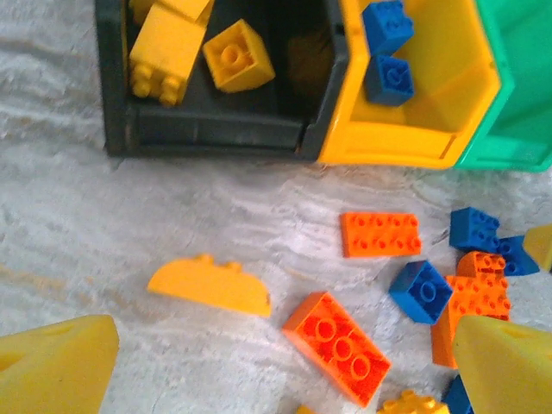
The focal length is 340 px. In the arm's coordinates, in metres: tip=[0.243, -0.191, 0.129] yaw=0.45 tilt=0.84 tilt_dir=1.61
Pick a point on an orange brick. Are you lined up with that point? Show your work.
Orange brick: pixel (321, 328)
Going straight down, the gripper lands at: (204, 323)
Offset right in the picture ≈ 0.068 m
Offset up in the picture ≈ -0.004 m
Picture right, in the arm's axes = (cos(yaw), sin(yaw)) = (cos(0.45), sin(0.45)) = (0.900, 0.435)
Picture up, in the arm's axes = (-sin(yaw), cos(yaw)) = (-0.435, 0.900)
Move = offset right * picture right + offset up * picture up = 0.068 * (0.900, 0.435) + (-0.004) * (-0.435, 0.900) = (0.063, 0.026) m
New position = tip + move = (0.243, -0.191) + (0.063, 0.026) = (0.306, -0.165) m
Distance to move = sqrt(0.063^2 + 0.026^2) = 0.068 m
Lined up (within 0.02 m)? 0.068 >= 0.02, so no
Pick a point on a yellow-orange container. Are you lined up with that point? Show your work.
Yellow-orange container: pixel (424, 133)
Going straight down, the gripper lands at: (204, 323)
Offset right in the picture ≈ 0.135 m
Offset up in the picture ≈ 0.125 m
Picture right, in the arm's axes = (cos(yaw), sin(yaw)) = (cos(0.45), sin(0.45)) = (0.900, 0.435)
Picture up, in the arm's axes = (-sin(yaw), cos(yaw)) = (-0.435, 0.900)
Move = offset right * picture right + offset up * picture up = 0.135 * (0.900, 0.435) + 0.125 * (-0.435, 0.900) = (0.067, 0.171) m
New position = tip + move = (0.243, -0.191) + (0.067, 0.171) = (0.310, -0.020) m
Distance to move = sqrt(0.067^2 + 0.171^2) = 0.184 m
Lined up (within 0.02 m)? 0.184 >= 0.02, so no
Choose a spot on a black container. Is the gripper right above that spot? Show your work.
Black container: pixel (279, 120)
Going straight down, the gripper lands at: (204, 323)
Offset right in the picture ≈ 0.026 m
Offset up in the picture ≈ 0.111 m
Picture right, in the arm's axes = (cos(yaw), sin(yaw)) = (cos(0.45), sin(0.45)) = (0.900, 0.435)
Picture up, in the arm's axes = (-sin(yaw), cos(yaw)) = (-0.435, 0.900)
Move = offset right * picture right + offset up * picture up = 0.026 * (0.900, 0.435) + 0.111 * (-0.435, 0.900) = (-0.025, 0.111) m
New position = tip + move = (0.243, -0.191) + (-0.025, 0.111) = (0.218, -0.080) m
Distance to move = sqrt((-0.025)^2 + 0.111^2) = 0.114 m
Lined up (within 0.02 m)? 0.114 >= 0.02, so no
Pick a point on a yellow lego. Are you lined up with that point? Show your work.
Yellow lego: pixel (236, 55)
Going straight down, the gripper lands at: (204, 323)
Offset right in the picture ≈ 0.004 m
Offset up in the picture ≈ 0.166 m
Picture right, in the arm's axes = (cos(yaw), sin(yaw)) = (cos(0.45), sin(0.45)) = (0.900, 0.435)
Picture up, in the arm's axes = (-sin(yaw), cos(yaw)) = (-0.435, 0.900)
Move = offset right * picture right + offset up * picture up = 0.004 * (0.900, 0.435) + 0.166 * (-0.435, 0.900) = (-0.069, 0.151) m
New position = tip + move = (0.243, -0.191) + (-0.069, 0.151) = (0.174, -0.040) m
Distance to move = sqrt((-0.069)^2 + 0.151^2) = 0.166 m
Lined up (within 0.02 m)? 0.166 >= 0.02, so no
